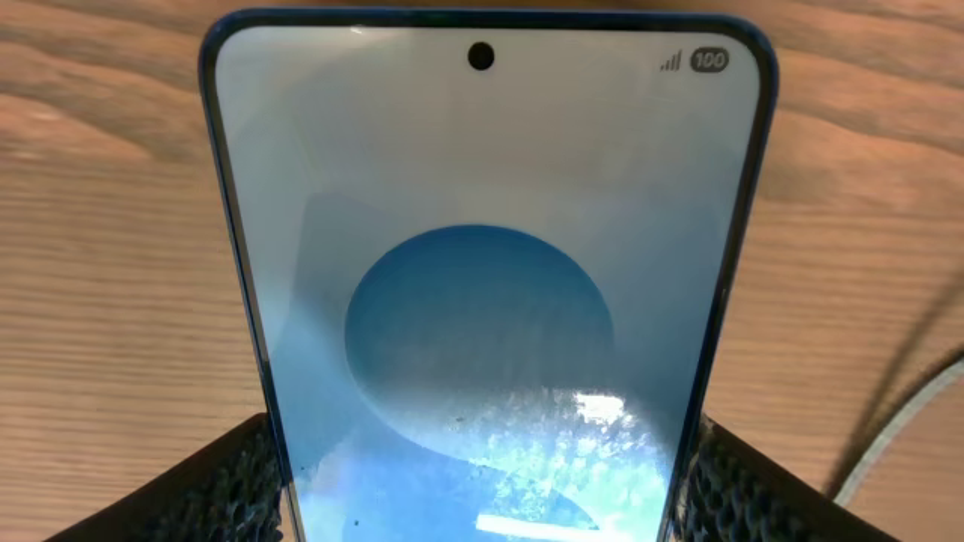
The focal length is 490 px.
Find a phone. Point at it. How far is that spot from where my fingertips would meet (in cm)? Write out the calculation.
Where the fingertips would meet: pixel (480, 445), depth ≈ 9.5 cm
Phone: pixel (490, 163), depth ≈ 6.9 cm
Ahead = object depth − fingertip depth = 6.9 − 9.5 = -2.6 cm
Right of the fingertips ≈ 0.2 cm
Down from the fingertips ≈ -4.9 cm
Straight-line distance = √(ahead² + right² + down²) = √((-2.6)² + 0.2² + (-4.9)²) = 5.6 cm
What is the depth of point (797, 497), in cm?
6.5
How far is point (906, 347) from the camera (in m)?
0.148
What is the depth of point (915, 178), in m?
0.131
